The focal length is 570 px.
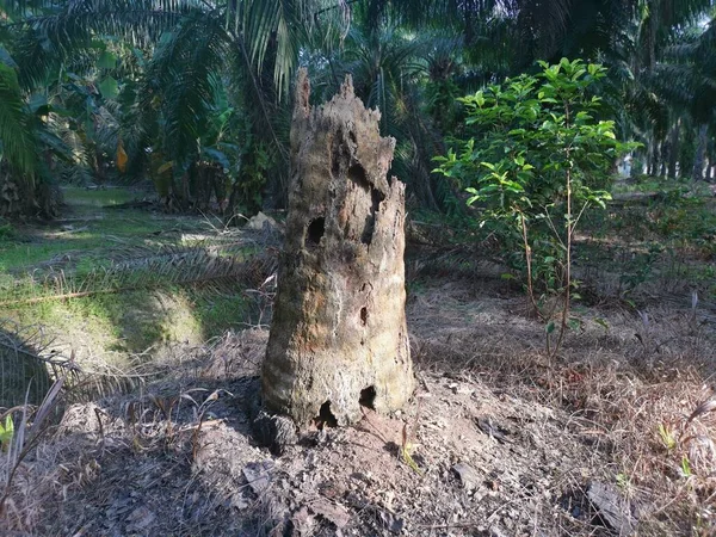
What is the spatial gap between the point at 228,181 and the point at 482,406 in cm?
937

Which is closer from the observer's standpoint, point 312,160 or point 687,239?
point 312,160

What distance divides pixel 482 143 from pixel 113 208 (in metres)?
9.78

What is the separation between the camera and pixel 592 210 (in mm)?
6820

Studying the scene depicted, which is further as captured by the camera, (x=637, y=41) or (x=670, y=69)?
(x=670, y=69)

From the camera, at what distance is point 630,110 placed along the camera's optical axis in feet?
54.4

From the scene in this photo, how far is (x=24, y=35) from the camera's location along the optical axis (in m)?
8.30

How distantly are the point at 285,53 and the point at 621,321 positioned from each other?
13.5ft

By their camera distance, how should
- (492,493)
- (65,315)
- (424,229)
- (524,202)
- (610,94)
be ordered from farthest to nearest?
1. (610,94)
2. (424,229)
3. (65,315)
4. (524,202)
5. (492,493)

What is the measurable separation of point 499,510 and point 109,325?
3858mm

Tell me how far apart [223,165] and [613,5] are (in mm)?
7170

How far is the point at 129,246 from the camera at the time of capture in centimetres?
570

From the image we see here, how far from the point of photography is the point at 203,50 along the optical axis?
758 centimetres

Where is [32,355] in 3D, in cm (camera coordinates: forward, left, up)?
(346, 196, -52)

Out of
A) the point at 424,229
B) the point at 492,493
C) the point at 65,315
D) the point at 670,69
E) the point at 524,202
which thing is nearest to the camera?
the point at 492,493

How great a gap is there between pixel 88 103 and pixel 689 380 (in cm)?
1436

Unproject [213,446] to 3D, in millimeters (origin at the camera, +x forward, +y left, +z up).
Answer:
(2334, 590, -726)

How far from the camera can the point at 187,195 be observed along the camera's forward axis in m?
11.8

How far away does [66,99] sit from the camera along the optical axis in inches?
581

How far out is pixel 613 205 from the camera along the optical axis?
10.7 meters

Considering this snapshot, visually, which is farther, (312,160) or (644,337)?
(644,337)

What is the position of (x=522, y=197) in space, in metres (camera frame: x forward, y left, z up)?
(3.28, -0.94, 0.41)

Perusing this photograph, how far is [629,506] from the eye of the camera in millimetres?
2162
